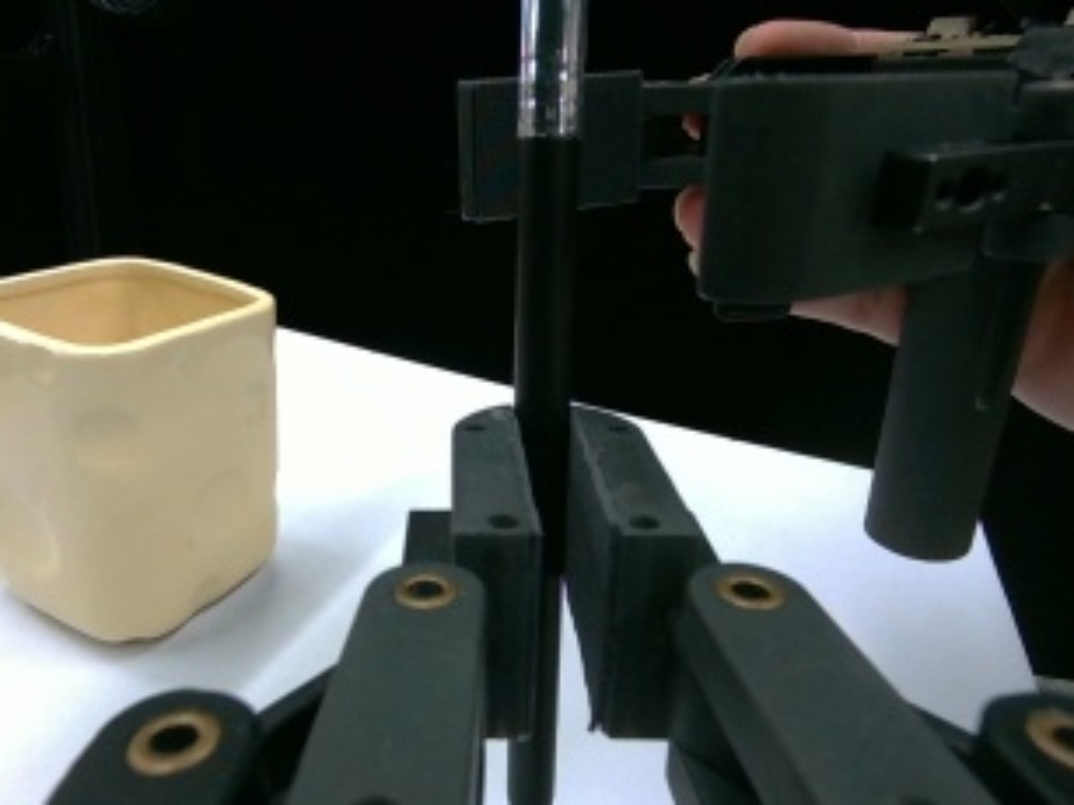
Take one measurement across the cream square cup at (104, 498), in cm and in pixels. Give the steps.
True size ~ 13.5 cm
Endpoints: (104, 260), (104, 638)
Apparent size = 638 - 260 = 378 px
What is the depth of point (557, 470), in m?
0.09
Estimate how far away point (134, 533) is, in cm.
23.3
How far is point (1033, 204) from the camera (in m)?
0.11
